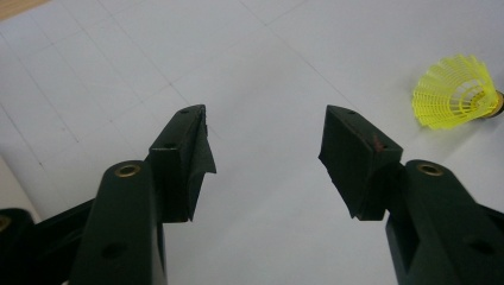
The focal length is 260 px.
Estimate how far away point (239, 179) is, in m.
0.211
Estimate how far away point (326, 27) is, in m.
0.282
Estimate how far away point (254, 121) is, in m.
0.232
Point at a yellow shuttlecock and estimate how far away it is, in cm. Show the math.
Pixel: (457, 97)
Edge pixels: (446, 59), (463, 123)
Apparent span = √((463 − 446)² + (123 − 59)²) = 66 px
Physical span ≈ 5.9 cm
Distance = focal length × physical span / apparent span = 260 × 5.9 / 66 = 23.2 cm
